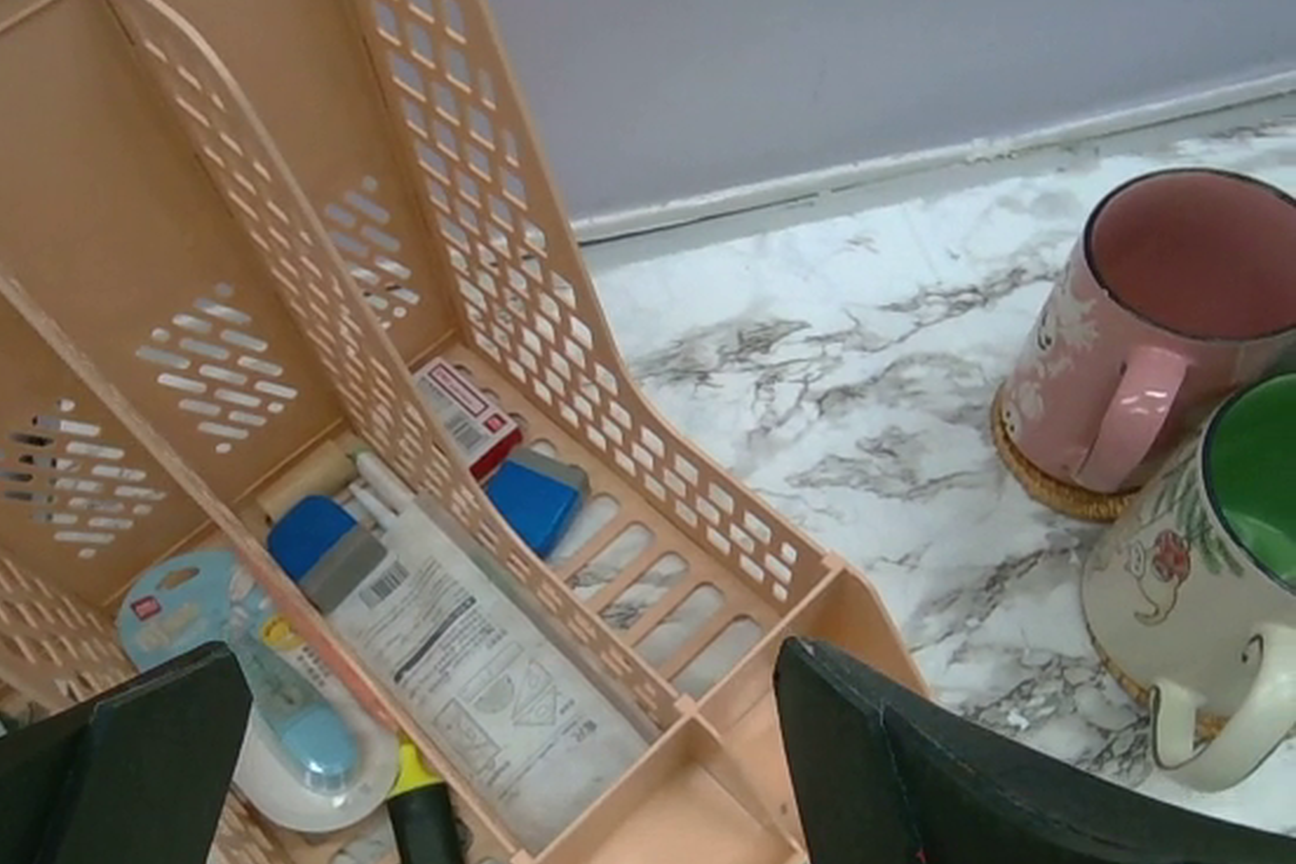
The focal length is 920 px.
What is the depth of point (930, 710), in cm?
10.7
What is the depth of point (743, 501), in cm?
37.4
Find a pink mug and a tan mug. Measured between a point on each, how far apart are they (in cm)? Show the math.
Pink mug: at (1179, 273), depth ~ 37.7 cm
Tan mug: at (1189, 581), depth ~ 33.2 cm
Difference in the image plane ~ 12.9 cm
Depth difference = 37.7 - 33.2 = 4.5 cm
Distance = sqrt(difference in the image plane**2 + depth difference**2) = sqrt(12.9**2 + 4.5**2) = 13.7 cm
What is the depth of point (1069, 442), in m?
0.405
